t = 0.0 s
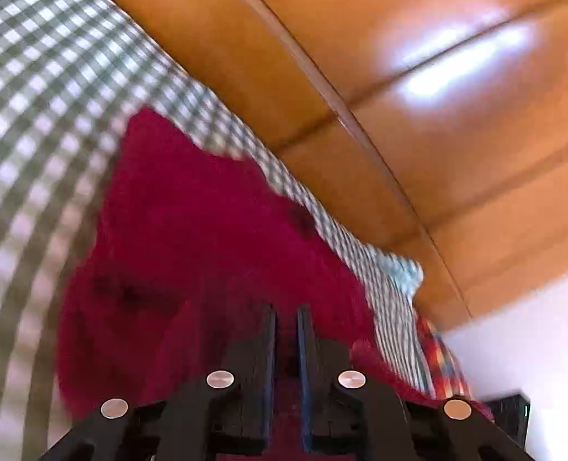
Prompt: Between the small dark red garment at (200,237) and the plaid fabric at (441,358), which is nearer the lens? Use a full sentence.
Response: Out of the plaid fabric at (441,358) and the small dark red garment at (200,237), closest to the camera is the small dark red garment.

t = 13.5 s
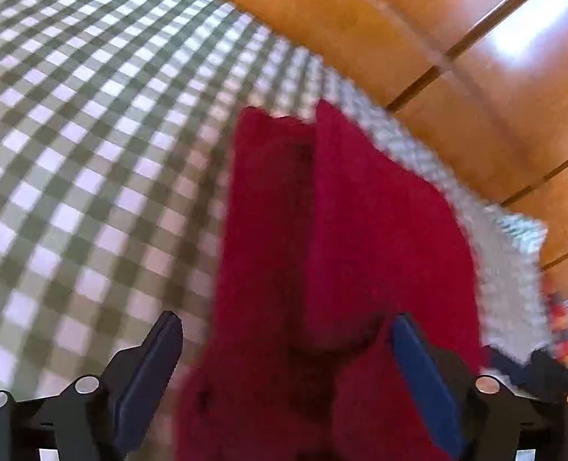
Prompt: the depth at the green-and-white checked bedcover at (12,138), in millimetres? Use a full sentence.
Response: The picture puts the green-and-white checked bedcover at (12,138) at a depth of 153 millimetres.

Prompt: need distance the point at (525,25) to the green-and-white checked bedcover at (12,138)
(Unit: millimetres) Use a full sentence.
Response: Between the point at (525,25) and the green-and-white checked bedcover at (12,138), the distance is 650 millimetres.

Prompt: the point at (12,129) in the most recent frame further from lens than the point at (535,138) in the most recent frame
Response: No.

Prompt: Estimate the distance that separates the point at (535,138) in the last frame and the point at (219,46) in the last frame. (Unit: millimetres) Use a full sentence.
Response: Between the point at (535,138) in the last frame and the point at (219,46) in the last frame, the distance is 604 millimetres.

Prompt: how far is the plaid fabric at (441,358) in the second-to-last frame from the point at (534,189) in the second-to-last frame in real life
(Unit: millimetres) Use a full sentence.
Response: From the point at (534,189) in the second-to-last frame to the plaid fabric at (441,358) in the second-to-last frame it is 505 millimetres.

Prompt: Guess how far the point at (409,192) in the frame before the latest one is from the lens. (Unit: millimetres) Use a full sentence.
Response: The point at (409,192) in the frame before the latest one sits 683 millimetres from the camera.

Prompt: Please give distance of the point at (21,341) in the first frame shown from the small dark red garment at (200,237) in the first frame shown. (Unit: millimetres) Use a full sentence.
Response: Measured point to point, the point at (21,341) in the first frame shown and the small dark red garment at (200,237) in the first frame shown are 173 millimetres apart.

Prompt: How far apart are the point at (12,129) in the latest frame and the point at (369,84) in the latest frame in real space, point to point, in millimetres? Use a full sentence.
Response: Taking depth into account, the point at (12,129) in the latest frame and the point at (369,84) in the latest frame are 499 millimetres apart.

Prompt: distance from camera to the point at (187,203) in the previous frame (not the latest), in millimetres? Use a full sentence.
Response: The point at (187,203) in the previous frame (not the latest) has a depth from the camera of 291 millimetres.

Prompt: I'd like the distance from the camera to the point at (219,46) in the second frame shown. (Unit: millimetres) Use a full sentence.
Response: The range from the camera to the point at (219,46) in the second frame shown is 320 millimetres.

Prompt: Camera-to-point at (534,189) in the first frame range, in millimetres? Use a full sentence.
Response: Along the camera's viewing axis, the point at (534,189) in the first frame is 684 millimetres out.

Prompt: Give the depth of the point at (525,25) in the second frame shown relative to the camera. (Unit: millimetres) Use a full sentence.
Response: The estimated depth of the point at (525,25) in the second frame shown from the camera is 370 millimetres.

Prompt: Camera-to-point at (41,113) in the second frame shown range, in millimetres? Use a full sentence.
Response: From where the picture was taken, the point at (41,113) in the second frame shown is about 172 millimetres away.

